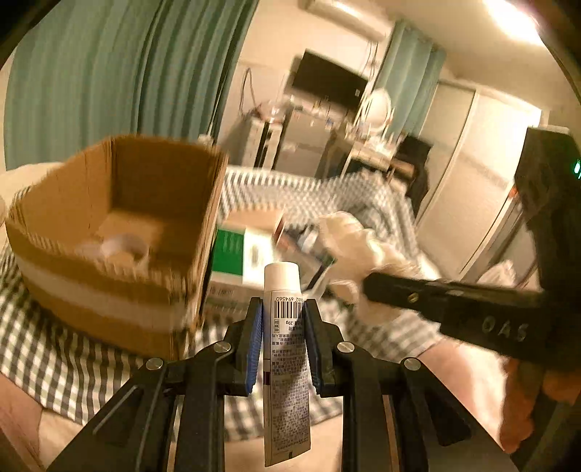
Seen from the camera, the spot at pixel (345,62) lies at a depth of 150 cm.
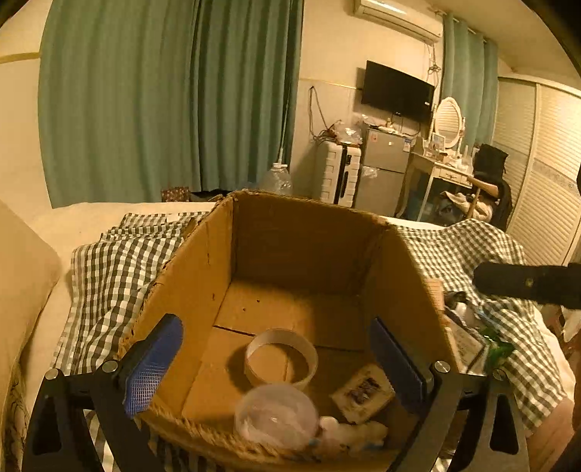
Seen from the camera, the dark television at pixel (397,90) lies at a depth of 155 cm.
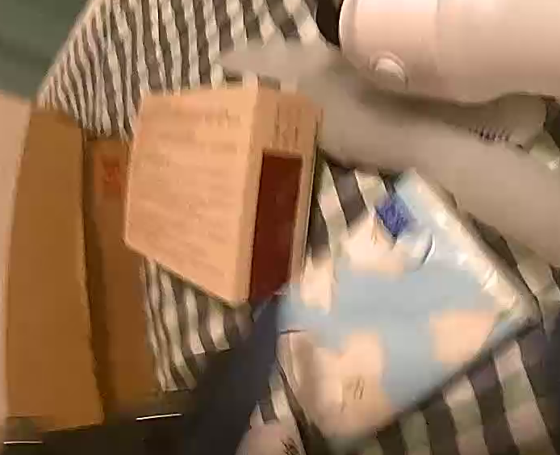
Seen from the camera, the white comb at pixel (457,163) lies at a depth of 12 cm.
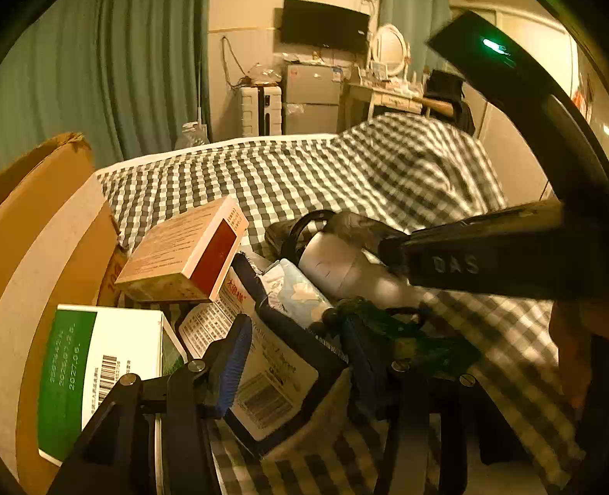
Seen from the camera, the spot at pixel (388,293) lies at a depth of 15 cm.
